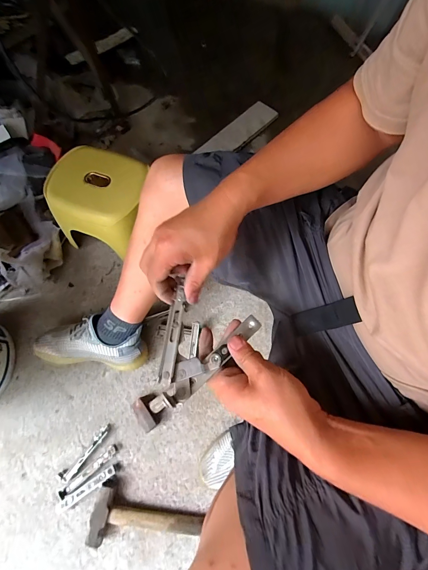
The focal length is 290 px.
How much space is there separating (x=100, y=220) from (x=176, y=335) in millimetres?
499

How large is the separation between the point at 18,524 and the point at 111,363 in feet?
1.301

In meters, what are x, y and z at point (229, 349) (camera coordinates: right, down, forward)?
(0.020, 0.074, 0.364)

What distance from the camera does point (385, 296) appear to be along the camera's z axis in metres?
0.305

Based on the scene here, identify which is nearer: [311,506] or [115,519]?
[311,506]

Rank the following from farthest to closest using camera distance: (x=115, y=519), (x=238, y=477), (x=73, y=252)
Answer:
(x=73, y=252) → (x=115, y=519) → (x=238, y=477)

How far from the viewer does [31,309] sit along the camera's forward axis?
3.026 feet

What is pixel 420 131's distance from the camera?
24.1 centimetres

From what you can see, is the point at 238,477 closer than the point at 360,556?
No

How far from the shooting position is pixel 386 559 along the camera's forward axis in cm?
30.7

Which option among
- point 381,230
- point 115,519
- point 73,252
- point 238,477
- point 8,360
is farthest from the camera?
point 73,252

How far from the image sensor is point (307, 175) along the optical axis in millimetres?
361

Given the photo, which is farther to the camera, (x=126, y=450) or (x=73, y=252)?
(x=73, y=252)

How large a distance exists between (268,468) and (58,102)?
4.516 ft

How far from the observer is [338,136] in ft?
1.135

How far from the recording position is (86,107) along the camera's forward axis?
985 mm

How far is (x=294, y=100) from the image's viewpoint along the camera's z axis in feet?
3.462

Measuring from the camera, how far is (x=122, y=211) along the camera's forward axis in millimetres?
754

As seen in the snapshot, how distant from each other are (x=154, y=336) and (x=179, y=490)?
363 millimetres

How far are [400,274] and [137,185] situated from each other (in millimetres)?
676

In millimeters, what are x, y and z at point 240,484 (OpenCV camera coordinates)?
(31, 218, 356)

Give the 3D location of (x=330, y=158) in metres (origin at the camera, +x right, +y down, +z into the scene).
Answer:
(0.153, -0.167, 0.358)

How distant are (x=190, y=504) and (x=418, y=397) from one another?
24.64 inches
